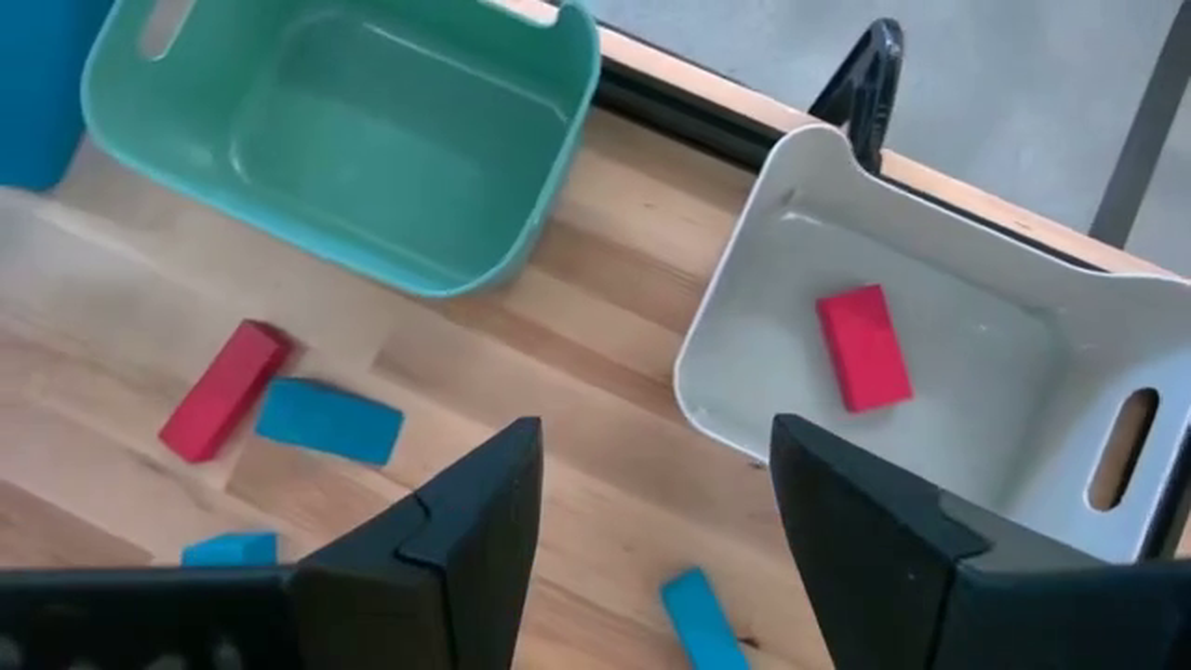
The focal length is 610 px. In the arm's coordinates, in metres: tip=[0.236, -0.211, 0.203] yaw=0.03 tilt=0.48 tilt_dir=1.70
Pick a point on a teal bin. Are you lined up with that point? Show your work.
Teal bin: at (365, 121)
Going straight down, the gripper lands at: (646, 421)
Gap right in the image ≈ -0.156 m
Gap up in the image ≈ 0.166 m
Image right, in the arm's axes = (cos(yaw), sin(yaw)) = (cos(0.03), sin(0.03)) = (1.000, 0.030)
Image up, in the arm's axes = (-sin(yaw), cos(yaw)) = (-0.030, 1.000)
Move = gap right × image right + gap up × image up = -0.156 × (1.000, 0.030) + 0.166 × (-0.030, 1.000) = (-0.161, 0.161) m
New position = tip + move = (0.236, -0.211) + (-0.161, 0.161) = (0.075, -0.050) m
Length of the move = √((-0.161)² + 0.161²) = 0.228 m
Lined up (within 0.02 m)? 0.228 ≥ 0.02, so no
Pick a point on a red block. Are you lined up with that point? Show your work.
Red block: at (853, 313)
Going straight down, the gripper lands at: (646, 421)
Gap right in the image ≈ 0.106 m
Gap up in the image ≈ 0.056 m
Image right, in the arm's axes = (cos(yaw), sin(yaw)) = (cos(0.03), sin(0.03)) = (1.000, 0.030)
Image up, in the arm's axes = (-sin(yaw), cos(yaw)) = (-0.030, 1.000)
Move = gap right × image right + gap up × image up = 0.106 × (1.000, 0.030) + 0.056 × (-0.030, 1.000) = (0.104, 0.059) m
New position = tip + move = (0.236, -0.211) + (0.104, 0.059) = (0.340, -0.152) m
Length of the move = √(0.104² + 0.059²) = 0.120 m
Lined up (within 0.02 m)? 0.120 ≥ 0.02, so no
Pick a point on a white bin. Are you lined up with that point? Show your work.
White bin: at (1035, 335)
Going straight down, the gripper lands at: (646, 421)
Gap right in the image ≈ 0.207 m
Gap up in the image ≈ 0.046 m
Image right, in the arm's axes = (cos(yaw), sin(yaw)) = (cos(0.03), sin(0.03)) = (1.000, 0.030)
Image up, in the arm's axes = (-sin(yaw), cos(yaw)) = (-0.030, 1.000)
Move = gap right × image right + gap up × image up = 0.207 × (1.000, 0.030) + 0.046 × (-0.030, 1.000) = (0.206, 0.052) m
New position = tip + move = (0.236, -0.211) + (0.206, 0.052) = (0.442, -0.159) m
Length of the move = √(0.206² + 0.052²) = 0.212 m
Lined up (within 0.02 m)? 0.212 ≥ 0.02, so no
